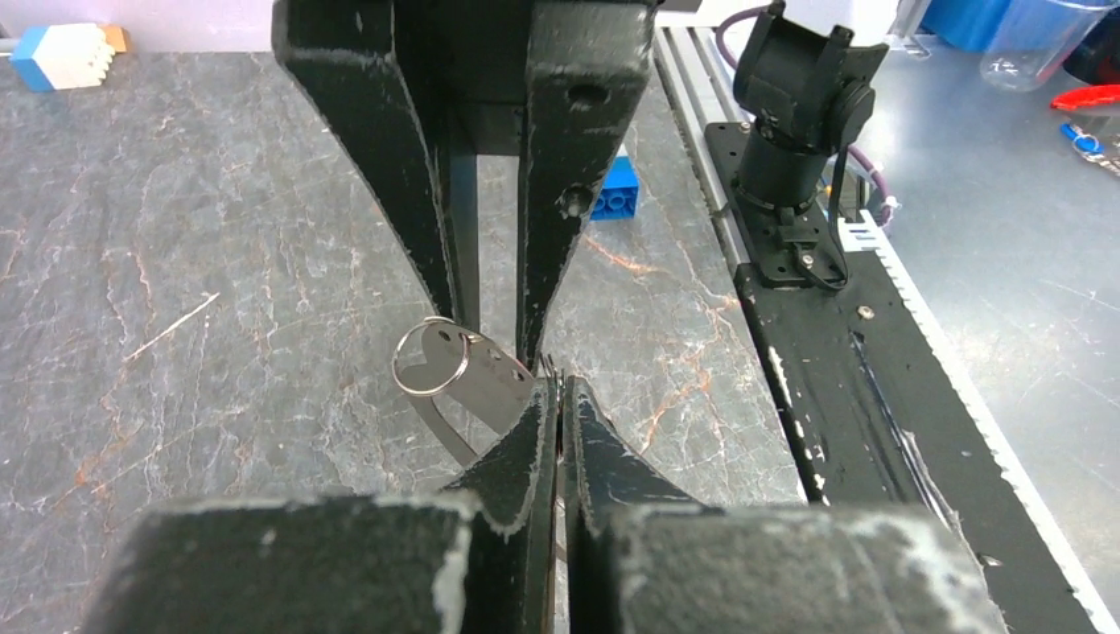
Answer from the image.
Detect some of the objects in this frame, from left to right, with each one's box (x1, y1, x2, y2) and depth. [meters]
1. white and blue block: [9, 24, 115, 91], 0.533 m
2. clear plastic cup: [980, 0, 1120, 91], 0.574 m

